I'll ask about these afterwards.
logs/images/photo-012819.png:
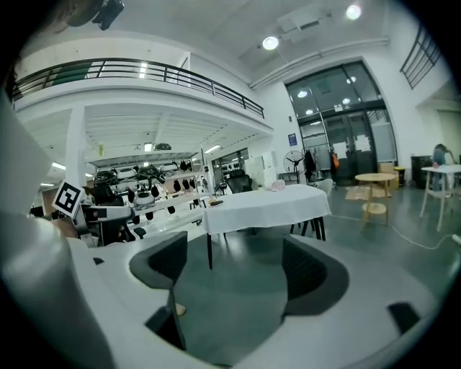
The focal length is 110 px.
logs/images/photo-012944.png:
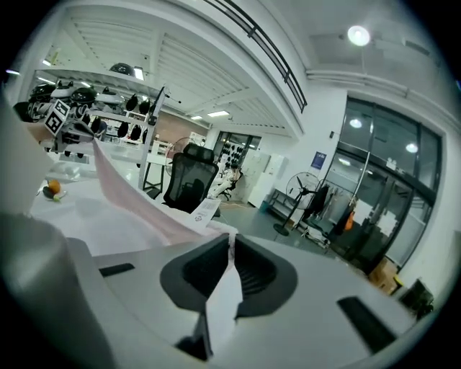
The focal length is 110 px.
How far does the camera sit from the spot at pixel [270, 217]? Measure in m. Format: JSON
{"answer_m": 2.81}

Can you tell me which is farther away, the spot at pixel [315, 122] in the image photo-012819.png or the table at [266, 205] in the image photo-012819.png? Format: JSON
{"answer": "spot at pixel [315, 122] in the image photo-012819.png"}

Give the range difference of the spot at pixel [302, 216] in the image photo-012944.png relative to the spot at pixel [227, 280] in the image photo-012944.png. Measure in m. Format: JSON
{"answer_m": 2.25}

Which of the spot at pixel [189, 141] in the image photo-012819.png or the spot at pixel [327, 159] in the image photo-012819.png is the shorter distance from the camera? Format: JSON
{"answer": "spot at pixel [327, 159] in the image photo-012819.png"}

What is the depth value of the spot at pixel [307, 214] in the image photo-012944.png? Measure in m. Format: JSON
{"answer_m": 2.49}

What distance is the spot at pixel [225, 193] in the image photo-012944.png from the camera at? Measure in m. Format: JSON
{"answer_m": 3.73}

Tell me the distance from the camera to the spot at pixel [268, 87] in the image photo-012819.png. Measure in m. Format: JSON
{"answer_m": 3.70}

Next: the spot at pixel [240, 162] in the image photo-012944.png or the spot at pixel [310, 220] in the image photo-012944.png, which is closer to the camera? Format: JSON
{"answer": "spot at pixel [310, 220] in the image photo-012944.png"}

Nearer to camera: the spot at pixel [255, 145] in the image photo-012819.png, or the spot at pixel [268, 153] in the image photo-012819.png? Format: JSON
{"answer": "spot at pixel [268, 153] in the image photo-012819.png"}

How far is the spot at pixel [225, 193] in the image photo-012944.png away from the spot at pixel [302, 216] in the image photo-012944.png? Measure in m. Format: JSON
{"answer_m": 2.46}

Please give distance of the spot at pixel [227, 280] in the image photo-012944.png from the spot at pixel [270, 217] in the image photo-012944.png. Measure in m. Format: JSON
{"answer_m": 2.78}

